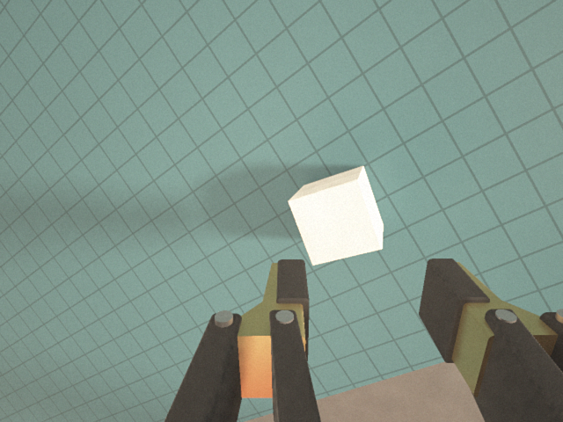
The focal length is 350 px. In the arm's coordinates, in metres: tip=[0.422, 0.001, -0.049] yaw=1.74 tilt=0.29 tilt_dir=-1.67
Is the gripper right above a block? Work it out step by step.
Block: pixel (338, 216)
Spot straight below the gripper: (369, 243)
Error right in the image ≈ -0.014 m
Error up in the image ≈ 0.012 m
Image right, in the arm's axes = (cos(yaw), sin(yaw)) = (cos(1.74), sin(1.74)) = (-0.168, 0.986)
Image up, in the arm's axes = (-sin(yaw), cos(yaw)) = (-0.986, -0.168)
Move = error right · image right + error up · image up = -0.014 · (-0.168, 0.986) + 0.012 · (-0.986, -0.168) = (-0.009, -0.016) m
Goal = tip + move = (0.422, 0.001) + (-0.009, -0.016) = (0.413, -0.015) m
Distance to move = √((-0.009)² + (-0.016)²) = 0.018 m
Lined up (within 0.02 m)? 0.018 < 0.02, so yes
